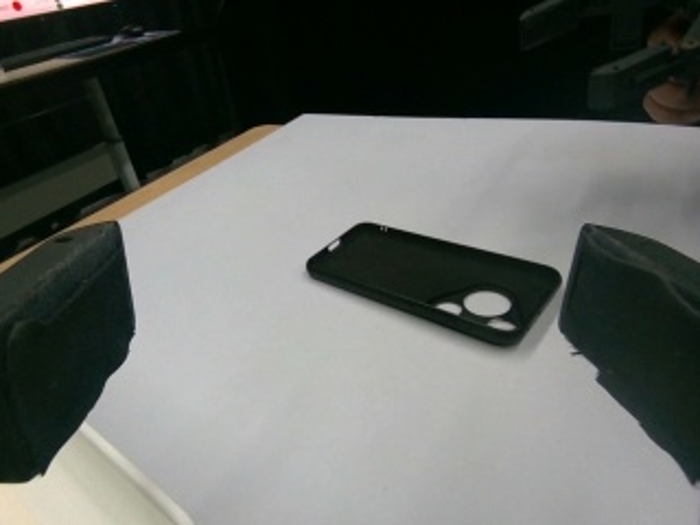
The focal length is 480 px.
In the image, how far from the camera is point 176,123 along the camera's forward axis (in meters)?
2.446

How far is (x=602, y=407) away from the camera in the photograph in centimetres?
24.0

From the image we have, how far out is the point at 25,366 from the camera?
60 mm

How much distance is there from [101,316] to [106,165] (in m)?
1.969

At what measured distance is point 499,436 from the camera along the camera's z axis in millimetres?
233

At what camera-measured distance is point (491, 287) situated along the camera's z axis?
32.8 cm

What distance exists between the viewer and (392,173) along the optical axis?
0.511 metres

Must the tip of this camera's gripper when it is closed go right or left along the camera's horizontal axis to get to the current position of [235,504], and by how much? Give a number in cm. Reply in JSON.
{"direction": "left", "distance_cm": 5.4}

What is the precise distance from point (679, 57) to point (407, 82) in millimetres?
1115

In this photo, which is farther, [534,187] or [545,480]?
[534,187]

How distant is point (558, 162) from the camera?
0.484 m

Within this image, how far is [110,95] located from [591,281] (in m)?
2.473

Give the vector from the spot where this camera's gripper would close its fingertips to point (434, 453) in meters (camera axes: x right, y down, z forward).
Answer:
(0.038, 0.088, 0.115)

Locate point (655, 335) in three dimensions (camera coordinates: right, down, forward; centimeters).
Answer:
(4.5, 1.1, 7.3)

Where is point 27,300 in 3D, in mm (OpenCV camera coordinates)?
(-45, 5, 62)

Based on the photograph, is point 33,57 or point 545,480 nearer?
point 545,480

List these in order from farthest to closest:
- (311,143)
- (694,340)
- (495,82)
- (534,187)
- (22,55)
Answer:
1. (22,55)
2. (495,82)
3. (311,143)
4. (534,187)
5. (694,340)

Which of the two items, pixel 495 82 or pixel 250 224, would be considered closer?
pixel 250 224

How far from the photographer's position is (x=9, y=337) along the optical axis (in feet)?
0.189

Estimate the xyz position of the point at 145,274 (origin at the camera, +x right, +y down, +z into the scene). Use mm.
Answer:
(-176, 10, 397)

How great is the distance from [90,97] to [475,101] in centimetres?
131.0

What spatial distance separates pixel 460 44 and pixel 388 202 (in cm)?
89.4

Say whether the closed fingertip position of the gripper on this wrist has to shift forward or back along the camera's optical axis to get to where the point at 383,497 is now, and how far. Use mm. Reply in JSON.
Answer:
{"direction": "forward", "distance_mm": 100}

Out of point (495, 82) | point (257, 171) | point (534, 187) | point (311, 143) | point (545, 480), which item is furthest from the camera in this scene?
point (495, 82)

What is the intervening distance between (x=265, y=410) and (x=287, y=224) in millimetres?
219

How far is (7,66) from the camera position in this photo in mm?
1197

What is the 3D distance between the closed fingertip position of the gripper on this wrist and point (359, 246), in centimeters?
28.0
